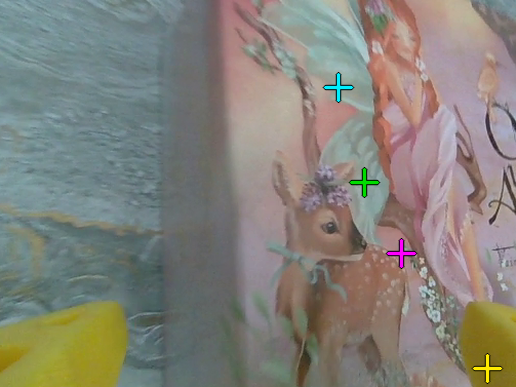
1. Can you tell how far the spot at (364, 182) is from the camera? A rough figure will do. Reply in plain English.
Close to 12 centimeters.
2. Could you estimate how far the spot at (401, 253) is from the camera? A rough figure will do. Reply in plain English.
Roughly 13 centimeters.
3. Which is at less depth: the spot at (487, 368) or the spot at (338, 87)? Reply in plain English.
Going with the spot at (487, 368).
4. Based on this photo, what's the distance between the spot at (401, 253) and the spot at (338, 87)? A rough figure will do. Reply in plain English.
The distance is about 6 centimeters.
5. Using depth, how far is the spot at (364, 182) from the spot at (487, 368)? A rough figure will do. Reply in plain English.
I'd say 6 centimeters.
